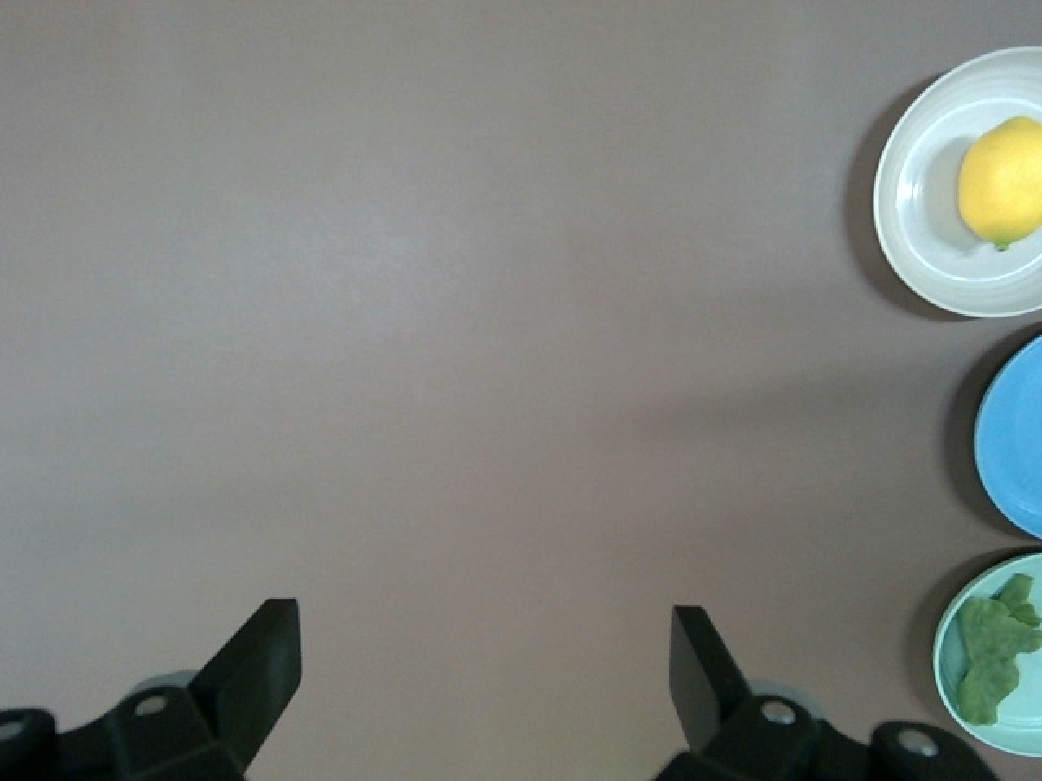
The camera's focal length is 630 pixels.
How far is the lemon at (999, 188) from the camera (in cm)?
45.9
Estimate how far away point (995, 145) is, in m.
0.45
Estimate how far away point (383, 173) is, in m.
0.53
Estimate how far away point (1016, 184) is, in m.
0.45
